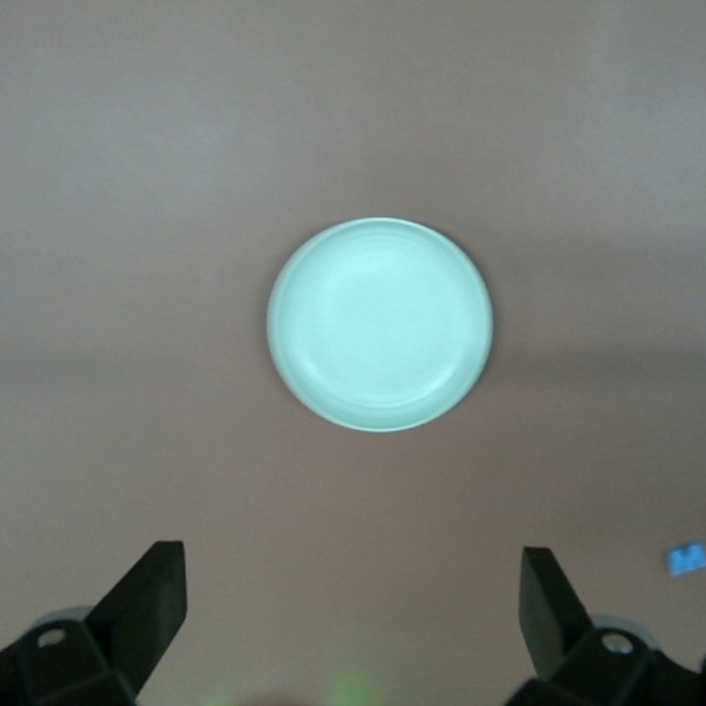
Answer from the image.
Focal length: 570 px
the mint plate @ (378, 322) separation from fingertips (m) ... 0.39
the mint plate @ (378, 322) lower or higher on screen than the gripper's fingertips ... higher
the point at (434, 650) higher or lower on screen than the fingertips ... lower
